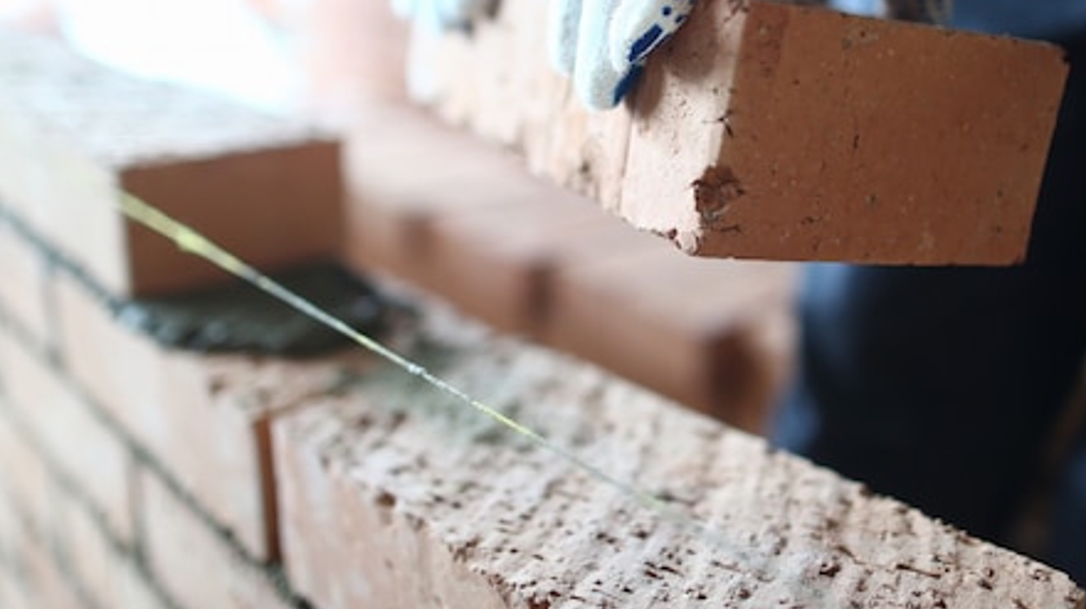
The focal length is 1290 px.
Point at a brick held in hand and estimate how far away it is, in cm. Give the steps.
Location: (783, 131)
Endpoints: (438, 97), (1045, 156)
Apparent span = sqrt((1045 - 438)^2 + (156 - 97)^2) = 610 px
Physical span ≈ 20.3 cm
Distance from the camera = focal length * physical span / apparent span = 1290 * 20.3 / 610 = 42.9 cm
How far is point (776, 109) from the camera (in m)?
0.401
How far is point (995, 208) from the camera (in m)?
0.464
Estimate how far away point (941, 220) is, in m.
0.453
